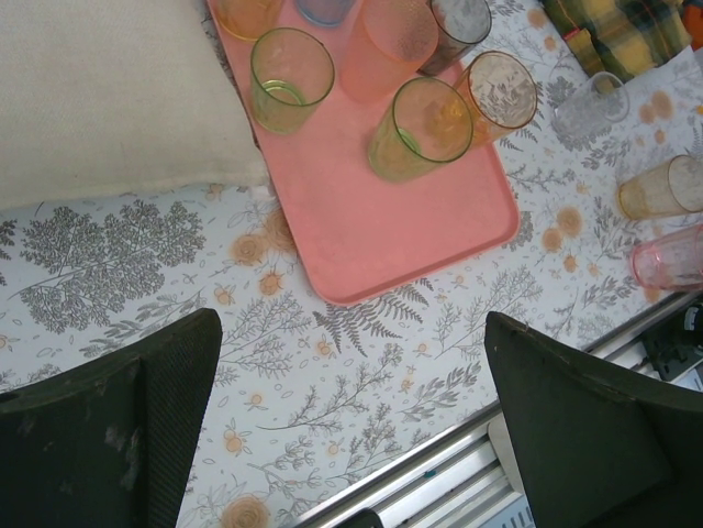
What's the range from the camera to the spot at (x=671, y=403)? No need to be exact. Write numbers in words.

seven centimetres

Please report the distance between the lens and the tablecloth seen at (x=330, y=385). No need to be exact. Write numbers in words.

forty-two centimetres

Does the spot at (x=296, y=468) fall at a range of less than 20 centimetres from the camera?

no

